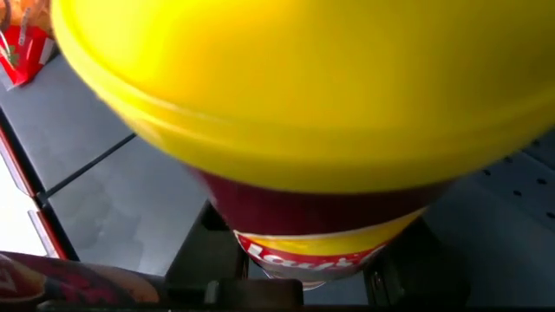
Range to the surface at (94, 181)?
10.4 in
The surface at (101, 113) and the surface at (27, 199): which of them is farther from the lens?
the surface at (101, 113)
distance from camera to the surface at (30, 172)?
10.7 in
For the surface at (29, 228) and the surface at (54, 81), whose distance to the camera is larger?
the surface at (54, 81)
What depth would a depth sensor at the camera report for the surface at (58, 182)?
10.4 in
